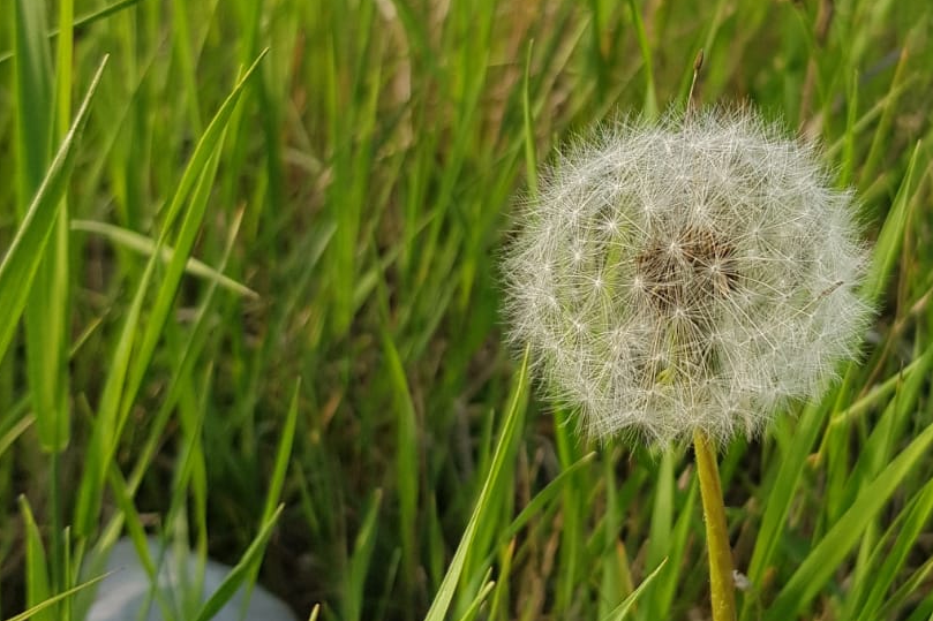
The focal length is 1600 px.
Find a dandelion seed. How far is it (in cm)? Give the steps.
Position in the image: (689, 277)
Opposite edges: (511, 313), (865, 243)
Span in pixels = √((865 - 511)² + (313 - 243)²) = 361 px
True span ≈ 4.8 cm
Distance from the camera = focal length · true span / span in pixels = 1600 · 4.8 / 361 = 21.3 cm
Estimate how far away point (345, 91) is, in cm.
36.3
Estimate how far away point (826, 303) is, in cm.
21.9
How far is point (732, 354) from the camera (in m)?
0.208
